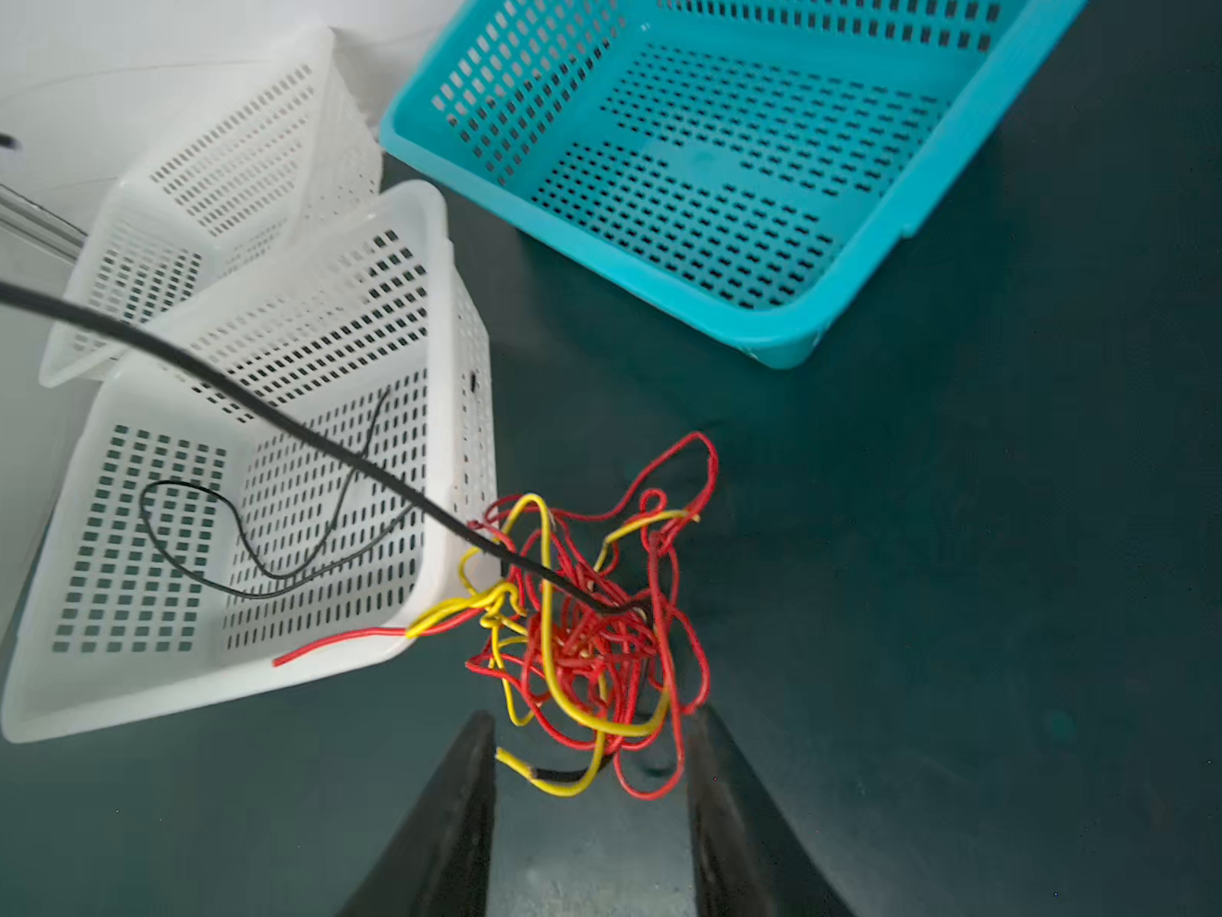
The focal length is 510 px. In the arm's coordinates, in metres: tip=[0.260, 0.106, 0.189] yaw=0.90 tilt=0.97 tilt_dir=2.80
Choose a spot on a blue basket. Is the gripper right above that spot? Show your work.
Blue basket: at (724, 147)
Spot straight below the gripper: (747, 720)
Error right in the picture ≈ 0.027 m (measured parallel to the ground, though from here the point appears left of the landing spot)
Error up in the picture ≈ 0.344 m
Picture right, in the arm's axes = (cos(yaw), sin(yaw)) = (cos(0.90), sin(0.90)) = (0.622, 0.783)
Picture up, in the arm's axes = (-sin(yaw), cos(yaw)) = (-0.783, 0.622)
Move = error right · picture right + error up · picture up = 0.027 · (0.622, 0.783) + 0.344 · (-0.783, 0.622) = (-0.253, 0.235) m
Goal = tip + move = (0.260, 0.106) + (-0.253, 0.235) = (0.007, 0.341) m
Length of the move = √((-0.253)² + 0.235²) = 0.345 m
Lined up (within 0.02 m)? 0.345 ≥ 0.02, so no
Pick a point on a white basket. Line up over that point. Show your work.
White basket: at (347, 319)
Spot straight below the gripper: (747, 720)
Error right in the picture ≈ -0.258 m
Error up in the picture ≈ 0.254 m
Picture right, in the arm's axes = (cos(yaw), sin(yaw)) = (cos(0.90), sin(0.90)) = (0.622, 0.783)
Picture up, in the arm's axes = (-sin(yaw), cos(yaw)) = (-0.783, 0.622)
Move = error right · picture right + error up · picture up = -0.258 · (0.622, 0.783) + 0.254 · (-0.783, 0.622) = (-0.359, -0.044) m
Goal = tip + move = (0.260, 0.106) + (-0.359, -0.044) = (-0.099, 0.062) m
Length of the move = √((-0.359)² + (-0.044)²) = 0.362 m
Lined up before moving (within 0.02 m)? 0.362 ≥ 0.02, so no
